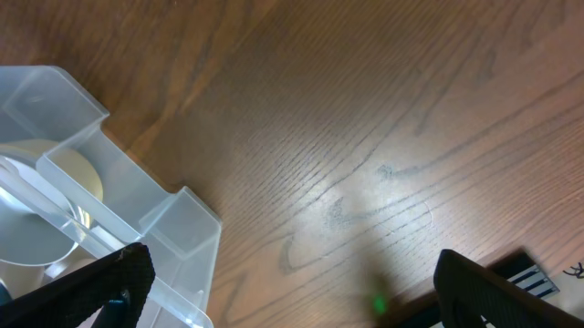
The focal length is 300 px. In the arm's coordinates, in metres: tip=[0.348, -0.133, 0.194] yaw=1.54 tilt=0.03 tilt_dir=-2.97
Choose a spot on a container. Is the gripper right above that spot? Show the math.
Container: at (51, 112)
Spot straight below the gripper: (292, 115)
Offset right in the image ≈ -0.235 m
Offset up in the image ≈ 0.003 m
Image right, in the arm's axes = (cos(yaw), sin(yaw)) = (cos(1.54), sin(1.54)) = (0.031, 1.000)
Image up, in the arm's axes = (-sin(yaw), cos(yaw)) = (-1.000, 0.031)
Move = offset right × image right + offset up × image up = -0.235 × (0.031, 1.000) + 0.003 × (-1.000, 0.031) = (-0.010, -0.235) m
Target = tip + move = (0.348, -0.133) + (-0.010, -0.235) = (0.338, -0.368) m
Length of the move = √((-0.010)² + (-0.235)²) = 0.235 m
Lined up (within 0.02 m)? 0.235 ≥ 0.02, so no
